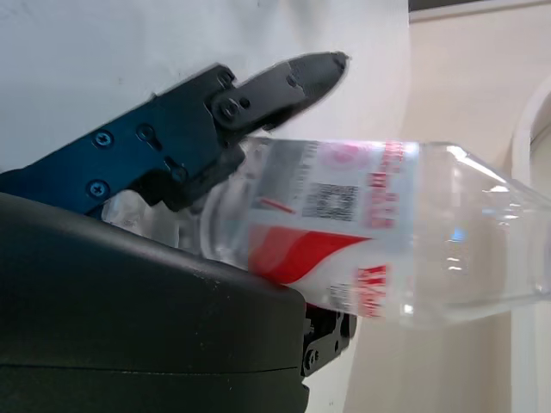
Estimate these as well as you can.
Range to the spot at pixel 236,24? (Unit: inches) Its depth is about 8.1 inches.
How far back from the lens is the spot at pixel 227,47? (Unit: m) 0.201 metres from the camera.
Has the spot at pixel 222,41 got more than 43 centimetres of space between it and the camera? No.
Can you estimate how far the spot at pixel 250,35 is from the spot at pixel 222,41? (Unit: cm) It's about 3.1 centimetres.
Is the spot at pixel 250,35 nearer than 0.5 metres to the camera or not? Yes.
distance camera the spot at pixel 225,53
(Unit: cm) Somewhere near 20.0 centimetres.
